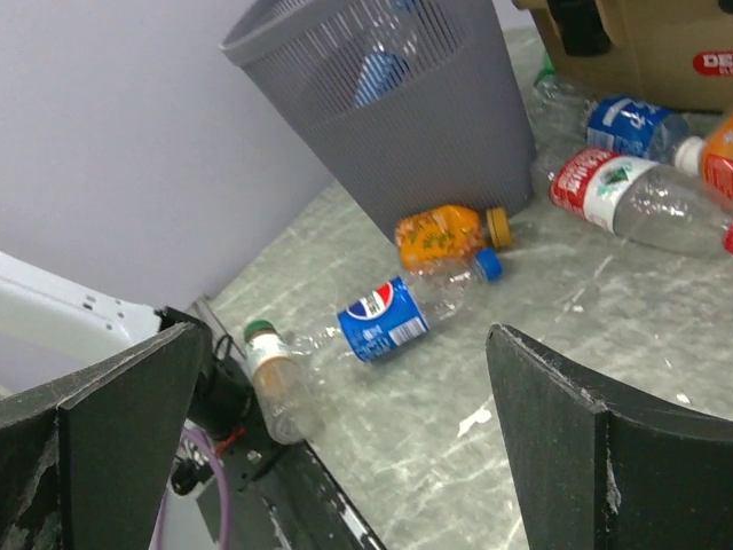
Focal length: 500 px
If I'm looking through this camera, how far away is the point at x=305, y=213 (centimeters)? Approximately 82.4 cm
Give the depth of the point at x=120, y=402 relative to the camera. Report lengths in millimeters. Approximately 102 mm
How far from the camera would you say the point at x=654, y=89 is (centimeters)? Approximately 51.0 cm
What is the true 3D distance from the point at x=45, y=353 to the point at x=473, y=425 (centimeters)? Approximately 62.3 cm
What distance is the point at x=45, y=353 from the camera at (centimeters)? Approximately 70.5 cm
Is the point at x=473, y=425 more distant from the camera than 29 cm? Yes
